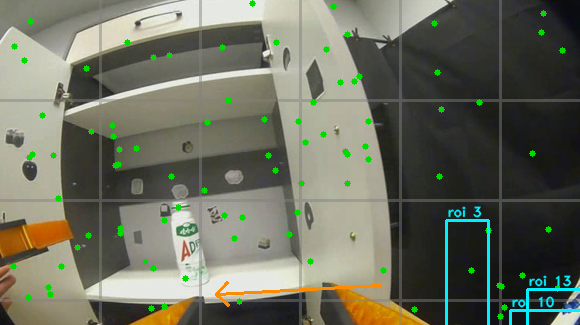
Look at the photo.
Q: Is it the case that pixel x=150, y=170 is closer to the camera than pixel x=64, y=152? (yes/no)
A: no
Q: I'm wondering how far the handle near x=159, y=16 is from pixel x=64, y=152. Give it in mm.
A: 463 mm
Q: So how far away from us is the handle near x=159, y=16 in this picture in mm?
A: 470 mm
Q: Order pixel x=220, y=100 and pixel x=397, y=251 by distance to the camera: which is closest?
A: pixel x=220, y=100
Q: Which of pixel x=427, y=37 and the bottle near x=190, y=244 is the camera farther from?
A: pixel x=427, y=37
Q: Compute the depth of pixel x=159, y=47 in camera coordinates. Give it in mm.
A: 508 mm
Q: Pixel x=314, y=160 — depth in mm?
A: 318 mm
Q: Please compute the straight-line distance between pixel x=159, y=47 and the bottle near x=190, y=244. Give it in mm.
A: 581 mm
